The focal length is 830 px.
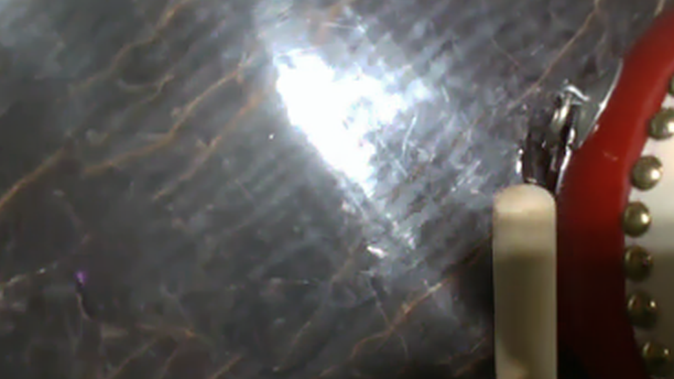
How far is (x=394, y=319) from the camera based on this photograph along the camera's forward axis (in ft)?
1.06

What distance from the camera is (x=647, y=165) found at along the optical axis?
8.37 inches

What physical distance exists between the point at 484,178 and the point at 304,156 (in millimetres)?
71

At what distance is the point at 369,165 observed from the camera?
32.4 centimetres

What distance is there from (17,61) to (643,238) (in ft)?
0.81

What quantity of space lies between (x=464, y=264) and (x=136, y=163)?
135 millimetres

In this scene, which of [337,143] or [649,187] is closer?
[649,187]

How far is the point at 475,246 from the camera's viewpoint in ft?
1.05

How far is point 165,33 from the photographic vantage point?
13.02 inches

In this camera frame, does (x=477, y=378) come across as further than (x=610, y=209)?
Yes

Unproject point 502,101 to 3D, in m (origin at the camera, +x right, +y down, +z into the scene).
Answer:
(0.064, -0.034, 0.319)

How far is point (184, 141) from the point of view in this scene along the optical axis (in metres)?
0.33

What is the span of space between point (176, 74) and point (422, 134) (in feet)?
0.32

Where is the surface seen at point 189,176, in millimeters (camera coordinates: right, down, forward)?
(-58, -5, 330)

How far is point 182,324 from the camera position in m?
0.33

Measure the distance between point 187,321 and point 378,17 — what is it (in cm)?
14.1

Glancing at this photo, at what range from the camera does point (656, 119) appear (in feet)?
0.70

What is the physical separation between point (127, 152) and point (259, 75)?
0.06m

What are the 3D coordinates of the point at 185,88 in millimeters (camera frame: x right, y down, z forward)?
(-59, -39, 330)

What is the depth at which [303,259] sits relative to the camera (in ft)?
1.07

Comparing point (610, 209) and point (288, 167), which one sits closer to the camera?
point (610, 209)
